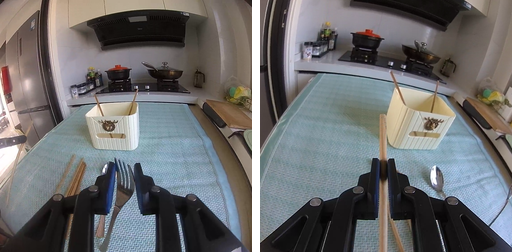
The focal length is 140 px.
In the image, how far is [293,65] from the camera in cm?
59.0

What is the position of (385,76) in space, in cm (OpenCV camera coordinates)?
(0.0, -27.0, 73.3)

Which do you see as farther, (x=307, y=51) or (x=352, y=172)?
(x=307, y=51)

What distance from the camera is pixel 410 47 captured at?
85.7cm

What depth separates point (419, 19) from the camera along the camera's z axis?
907 mm

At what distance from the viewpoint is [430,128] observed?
334mm

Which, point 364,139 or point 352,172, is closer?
point 352,172

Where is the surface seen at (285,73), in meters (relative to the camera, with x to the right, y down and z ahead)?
(-0.535, -0.284, 0.562)

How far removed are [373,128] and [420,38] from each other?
1.14 m

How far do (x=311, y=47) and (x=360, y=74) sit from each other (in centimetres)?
35.2

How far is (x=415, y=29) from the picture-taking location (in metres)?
1.04

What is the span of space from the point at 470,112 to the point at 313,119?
2.516 feet

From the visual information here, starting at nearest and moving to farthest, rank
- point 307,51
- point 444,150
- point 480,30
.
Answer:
point 444,150
point 307,51
point 480,30

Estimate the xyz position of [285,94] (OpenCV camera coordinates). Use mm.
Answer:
(-578, -185, 626)

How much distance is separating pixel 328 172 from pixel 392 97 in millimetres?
250

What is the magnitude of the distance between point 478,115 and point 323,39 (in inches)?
46.80

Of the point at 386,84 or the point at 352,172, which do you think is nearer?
the point at 352,172

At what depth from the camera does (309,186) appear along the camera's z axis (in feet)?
0.72

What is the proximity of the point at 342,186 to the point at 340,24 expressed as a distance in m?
1.25

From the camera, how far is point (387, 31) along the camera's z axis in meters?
1.03

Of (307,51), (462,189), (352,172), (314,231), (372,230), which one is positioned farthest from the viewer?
(307,51)

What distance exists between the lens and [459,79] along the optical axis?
1.07 metres

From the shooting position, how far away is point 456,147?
0.44 metres
